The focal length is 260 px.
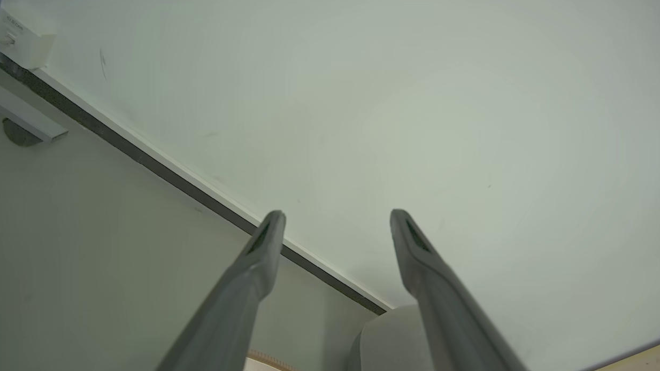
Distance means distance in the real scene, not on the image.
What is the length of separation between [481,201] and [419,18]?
49.5cm

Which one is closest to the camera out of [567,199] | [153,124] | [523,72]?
[523,72]

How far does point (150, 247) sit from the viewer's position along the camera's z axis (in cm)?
55.8

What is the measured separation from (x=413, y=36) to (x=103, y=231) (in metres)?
0.737

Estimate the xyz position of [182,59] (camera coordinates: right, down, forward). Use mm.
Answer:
(-311, -268, 553)

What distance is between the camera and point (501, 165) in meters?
0.665

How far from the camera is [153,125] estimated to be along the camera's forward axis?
24.65 inches

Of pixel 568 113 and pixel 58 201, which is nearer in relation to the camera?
pixel 58 201

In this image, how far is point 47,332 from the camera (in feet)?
1.168

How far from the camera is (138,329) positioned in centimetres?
44.5

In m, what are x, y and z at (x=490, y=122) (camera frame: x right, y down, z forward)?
(0.379, -0.149, 0.609)

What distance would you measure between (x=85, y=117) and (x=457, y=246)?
1.067 m

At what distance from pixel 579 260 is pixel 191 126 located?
125.7cm

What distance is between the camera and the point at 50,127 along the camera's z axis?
478 mm

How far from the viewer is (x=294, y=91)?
584 millimetres

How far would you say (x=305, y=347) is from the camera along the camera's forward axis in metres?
0.671

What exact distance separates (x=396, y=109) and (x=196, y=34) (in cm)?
44.8

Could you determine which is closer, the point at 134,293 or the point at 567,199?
the point at 134,293

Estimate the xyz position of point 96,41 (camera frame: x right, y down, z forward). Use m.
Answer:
(-0.491, -0.304, 0.534)

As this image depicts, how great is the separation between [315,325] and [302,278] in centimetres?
14.8

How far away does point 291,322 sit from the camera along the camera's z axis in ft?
2.279

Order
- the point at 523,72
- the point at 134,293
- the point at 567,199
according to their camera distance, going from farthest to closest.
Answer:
the point at 567,199 > the point at 523,72 > the point at 134,293

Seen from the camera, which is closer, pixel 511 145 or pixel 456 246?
pixel 511 145
